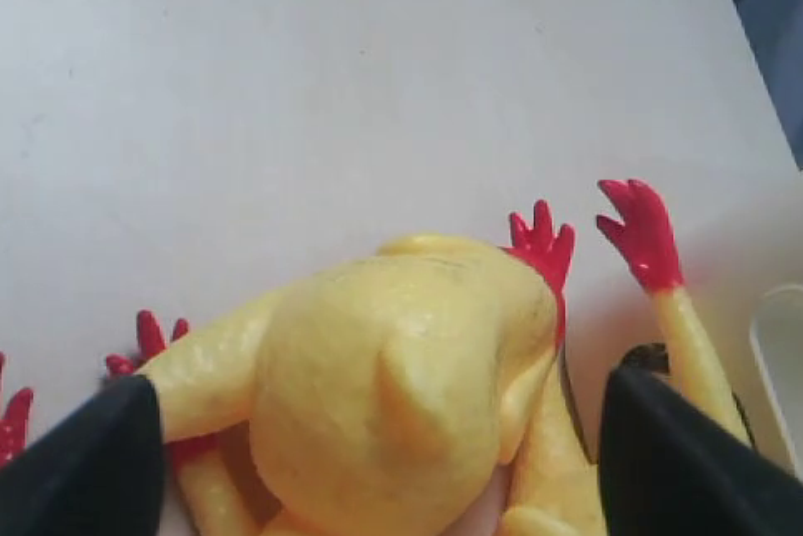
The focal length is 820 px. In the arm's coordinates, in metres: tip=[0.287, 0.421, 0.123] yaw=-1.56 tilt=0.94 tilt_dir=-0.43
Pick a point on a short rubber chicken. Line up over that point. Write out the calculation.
Short rubber chicken: pixel (383, 378)
Going straight down, the gripper lands at: (115, 517)
Offset right in the picture: about 0.037 m
Offset up in the picture: about 0.027 m
Picture right, in the arm's axes = (cos(yaw), sin(yaw)) = (cos(-1.56), sin(-1.56)) = (0.011, -1.000)
Picture up, in the arm's axes = (-sin(yaw), cos(yaw)) = (1.000, 0.011)
Move = offset right * picture right + offset up * picture up = 0.037 * (0.011, -1.000) + 0.027 * (1.000, 0.011) = (0.027, -0.037) m
Goal = tip + move = (0.287, 0.421) + (0.027, -0.037) = (0.314, 0.384) m
Length of the move = sqrt(0.027^2 + (-0.037)^2) = 0.046 m
Lined up before the move (within 0.02 m)? 0.046 >= 0.02, so no
